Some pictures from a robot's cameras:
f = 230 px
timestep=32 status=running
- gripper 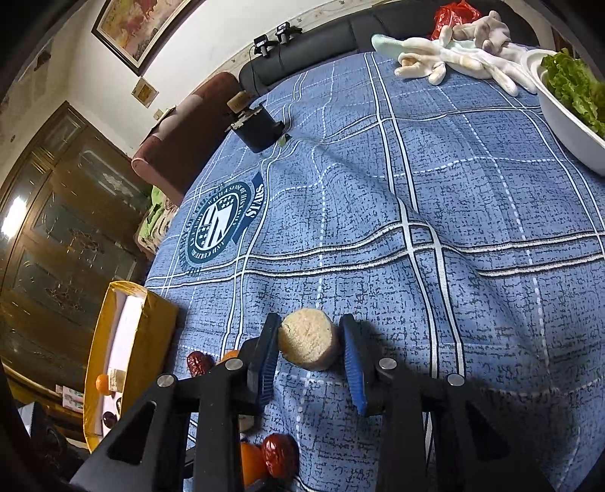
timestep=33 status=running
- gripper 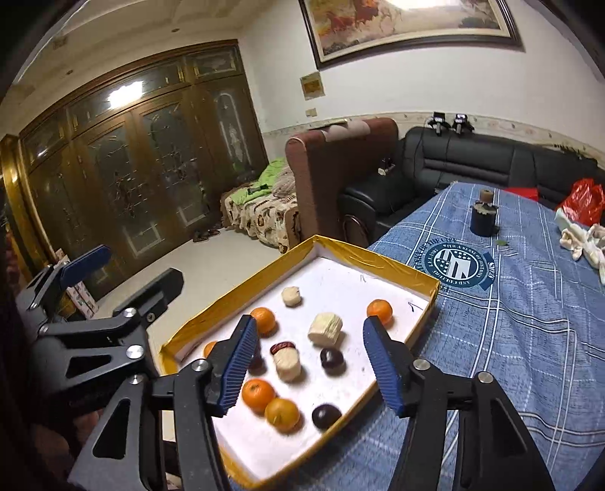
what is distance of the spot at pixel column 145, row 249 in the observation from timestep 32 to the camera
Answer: The depth is 210.8 centimeters.
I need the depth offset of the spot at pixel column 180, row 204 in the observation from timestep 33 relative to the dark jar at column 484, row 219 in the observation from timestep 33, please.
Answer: Looks like 220.8 centimeters.
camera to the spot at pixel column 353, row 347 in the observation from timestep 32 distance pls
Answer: That's 8.7 centimeters.
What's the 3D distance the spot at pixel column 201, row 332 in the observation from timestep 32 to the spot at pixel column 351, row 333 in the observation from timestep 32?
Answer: Estimated: 15.3 centimeters.
